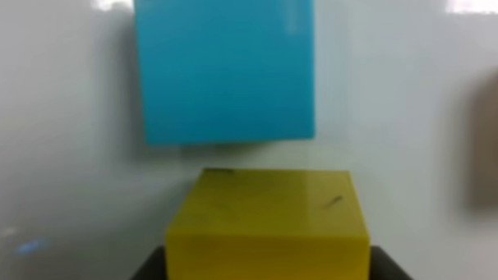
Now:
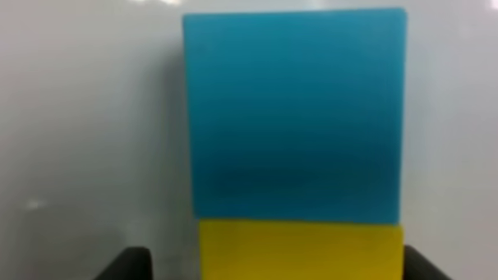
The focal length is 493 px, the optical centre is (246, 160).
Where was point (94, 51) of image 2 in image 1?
[21, 5]
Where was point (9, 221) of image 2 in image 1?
out of view
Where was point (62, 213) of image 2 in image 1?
[2, 155]
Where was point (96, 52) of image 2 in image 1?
[24, 6]
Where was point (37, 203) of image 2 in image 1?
out of view
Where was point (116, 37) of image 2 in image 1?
out of view
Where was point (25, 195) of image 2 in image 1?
out of view
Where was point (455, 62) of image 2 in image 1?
out of view
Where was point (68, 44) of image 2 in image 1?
out of view
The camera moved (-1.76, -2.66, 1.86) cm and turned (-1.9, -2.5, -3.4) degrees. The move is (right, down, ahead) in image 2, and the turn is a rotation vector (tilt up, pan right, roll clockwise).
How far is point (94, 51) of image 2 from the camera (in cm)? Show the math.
Same point in image 1: (21, 5)
Lens distortion: small
With the camera's turn undone = (21, 5) rotated by (1.9, 2.5, 3.4) degrees = (54, -23)
Shift in y = -23 - 51 = -74 px
Pixels from centre = -23 - 160 = -183 px
Depth = (focal length * move down - pixels from centre * move ahead) / shift = (493 * (-2.66) - (-183) * 1.86) / (-74) = (-1311.38 - (-340.38)) / (-74) = -971 / (-74) = 13.1 cm
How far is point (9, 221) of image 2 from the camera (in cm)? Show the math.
Same point in image 1: out of view, so can't triangulate
Depth by eye ~ 14.6 cm
